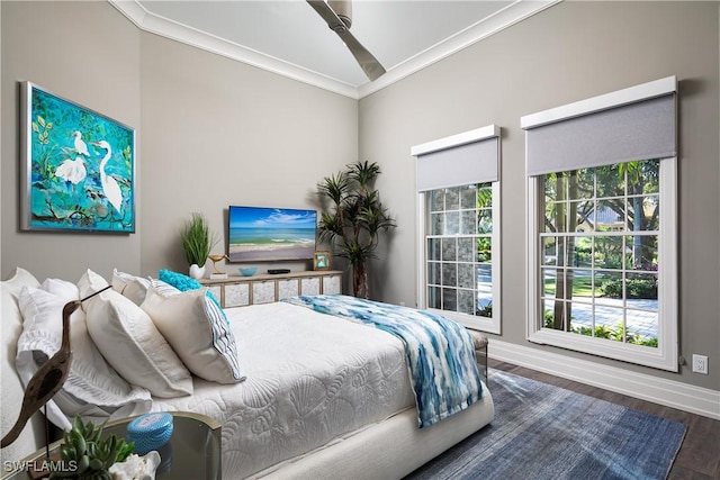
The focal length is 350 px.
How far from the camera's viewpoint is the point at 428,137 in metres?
4.35

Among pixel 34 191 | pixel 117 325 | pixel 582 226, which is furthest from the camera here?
pixel 582 226

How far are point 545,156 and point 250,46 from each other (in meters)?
3.45

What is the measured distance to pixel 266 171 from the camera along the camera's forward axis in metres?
4.50

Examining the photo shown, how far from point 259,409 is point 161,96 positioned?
358cm

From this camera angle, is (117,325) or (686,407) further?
(686,407)

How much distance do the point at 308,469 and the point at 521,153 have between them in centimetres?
324

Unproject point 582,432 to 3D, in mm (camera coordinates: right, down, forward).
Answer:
(1364, 1181, 2178)

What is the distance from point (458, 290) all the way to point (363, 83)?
3.21 metres

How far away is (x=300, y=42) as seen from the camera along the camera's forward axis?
13.2ft

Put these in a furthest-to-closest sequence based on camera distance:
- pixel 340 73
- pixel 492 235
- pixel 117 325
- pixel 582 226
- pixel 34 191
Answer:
pixel 340 73 → pixel 492 235 → pixel 582 226 → pixel 34 191 → pixel 117 325

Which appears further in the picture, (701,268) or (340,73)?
(340,73)

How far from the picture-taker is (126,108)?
3.25 m

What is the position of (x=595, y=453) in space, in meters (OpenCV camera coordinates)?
(1.31, 1.18, 1.97)

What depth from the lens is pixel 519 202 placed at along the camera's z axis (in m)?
3.49

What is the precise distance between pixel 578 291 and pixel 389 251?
2.33 metres

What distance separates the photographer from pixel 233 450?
1229mm

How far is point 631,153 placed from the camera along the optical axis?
2729 mm

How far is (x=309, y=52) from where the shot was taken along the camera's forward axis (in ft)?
14.0

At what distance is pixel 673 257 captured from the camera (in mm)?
2553

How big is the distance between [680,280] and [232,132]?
444 centimetres

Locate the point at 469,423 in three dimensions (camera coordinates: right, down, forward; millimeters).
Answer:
(638, 1066, 2062)

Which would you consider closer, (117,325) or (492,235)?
(117,325)
